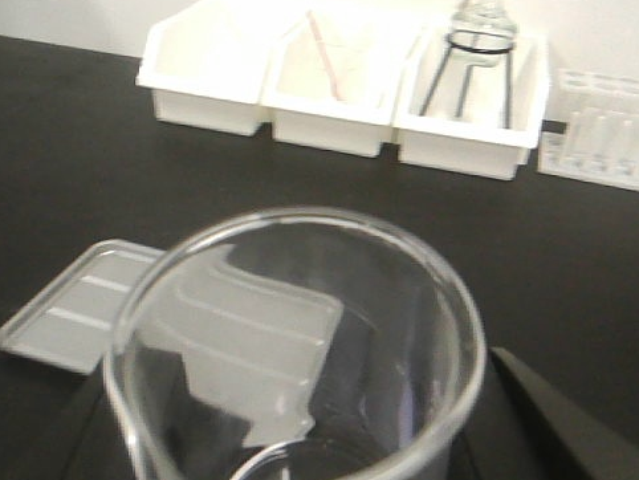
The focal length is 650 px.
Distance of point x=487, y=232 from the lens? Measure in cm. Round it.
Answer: It's about 67 cm away.
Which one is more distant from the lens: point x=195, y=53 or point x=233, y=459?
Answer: I'd go with point x=195, y=53.
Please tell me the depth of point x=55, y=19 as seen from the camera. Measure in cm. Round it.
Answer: I'd estimate 105 cm.
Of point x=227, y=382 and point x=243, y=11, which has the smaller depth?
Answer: Point x=227, y=382 is closer.
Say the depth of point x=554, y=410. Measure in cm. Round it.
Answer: Its depth is about 9 cm.
